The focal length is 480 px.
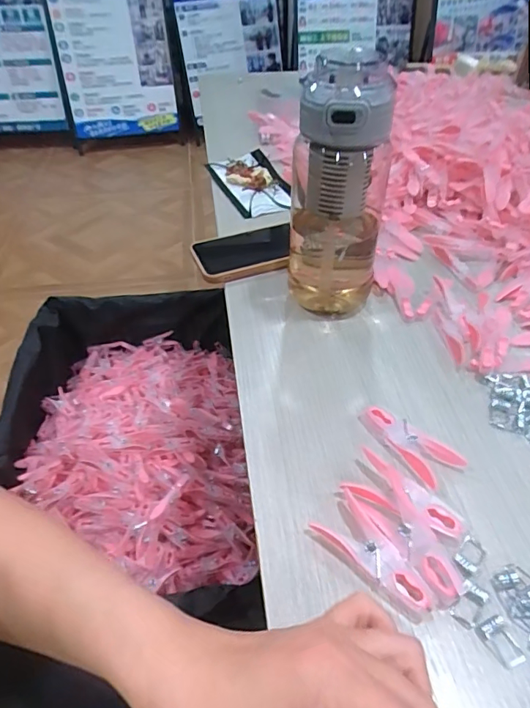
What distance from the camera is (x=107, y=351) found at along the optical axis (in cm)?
111.3

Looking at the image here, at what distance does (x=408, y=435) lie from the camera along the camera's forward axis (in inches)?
13.52

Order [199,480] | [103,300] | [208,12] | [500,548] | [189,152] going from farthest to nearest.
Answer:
[189,152] > [208,12] > [103,300] > [199,480] > [500,548]

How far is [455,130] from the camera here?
0.616 meters

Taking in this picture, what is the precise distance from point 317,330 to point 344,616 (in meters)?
0.255

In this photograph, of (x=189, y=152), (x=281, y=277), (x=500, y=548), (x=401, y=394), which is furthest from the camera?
(x=189, y=152)

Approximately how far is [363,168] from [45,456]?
66.6 centimetres

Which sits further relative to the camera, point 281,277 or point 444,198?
point 444,198

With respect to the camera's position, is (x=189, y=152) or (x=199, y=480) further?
(x=189, y=152)

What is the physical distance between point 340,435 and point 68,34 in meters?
2.635

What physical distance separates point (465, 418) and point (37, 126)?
2.772m

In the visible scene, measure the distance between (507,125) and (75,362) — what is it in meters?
0.950

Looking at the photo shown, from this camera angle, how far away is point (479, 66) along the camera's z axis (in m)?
0.975

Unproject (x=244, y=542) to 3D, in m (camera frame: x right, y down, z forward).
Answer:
(-0.029, 0.275, 0.698)

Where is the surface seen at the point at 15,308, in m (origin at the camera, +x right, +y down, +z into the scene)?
(-0.865, -0.156, 1.658)

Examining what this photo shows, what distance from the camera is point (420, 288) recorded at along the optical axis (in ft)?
1.568

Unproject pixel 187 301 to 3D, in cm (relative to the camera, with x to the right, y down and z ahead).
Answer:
(-17.3, -11.6, 105.8)

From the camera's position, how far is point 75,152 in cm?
251.1

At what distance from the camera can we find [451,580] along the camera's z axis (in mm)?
273

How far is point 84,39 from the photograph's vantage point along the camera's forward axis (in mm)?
2286

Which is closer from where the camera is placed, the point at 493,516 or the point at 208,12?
the point at 493,516

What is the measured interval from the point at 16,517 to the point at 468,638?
0.273 meters

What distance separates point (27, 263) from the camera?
1.842 meters
